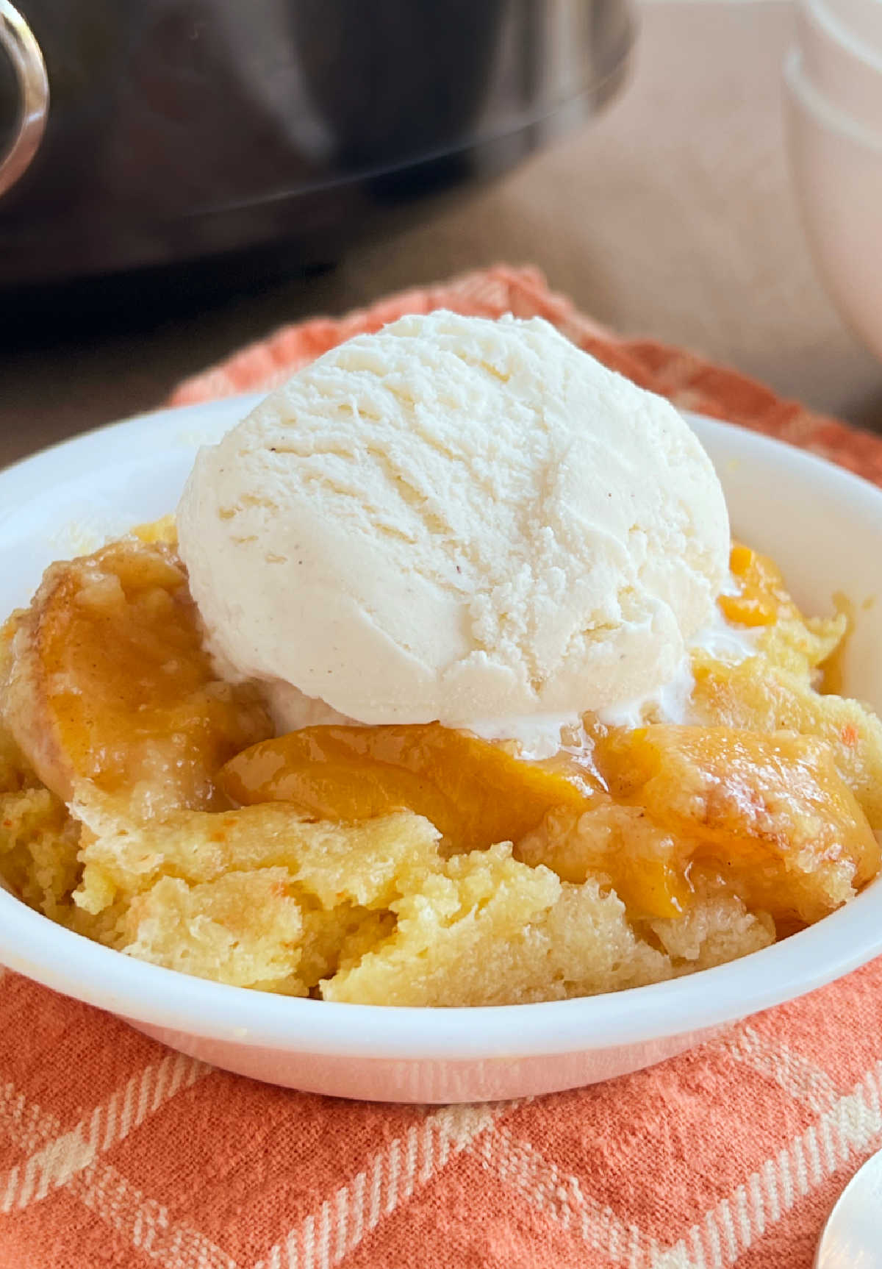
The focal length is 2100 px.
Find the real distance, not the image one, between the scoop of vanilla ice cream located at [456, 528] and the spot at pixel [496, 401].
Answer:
~19 mm
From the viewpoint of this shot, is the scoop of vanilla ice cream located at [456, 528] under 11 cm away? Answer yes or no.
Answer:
no
